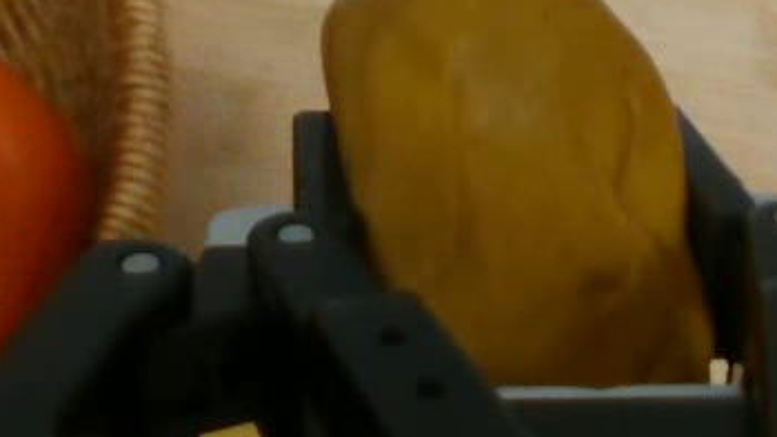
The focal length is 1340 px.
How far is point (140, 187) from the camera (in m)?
0.268
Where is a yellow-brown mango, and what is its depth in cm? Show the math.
Position in the image: (516, 160)
Endpoints: (351, 191), (680, 138)
Apparent size = √((680 − 351)² + (191 − 138)²) = 333 px
Actual size ≈ 4.1 cm
Distance from the camera = focal length × actual size ÷ apparent size = 1340 × 4.1 ÷ 333 = 16.5 cm
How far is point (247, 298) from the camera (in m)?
0.144
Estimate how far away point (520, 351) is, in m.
0.152
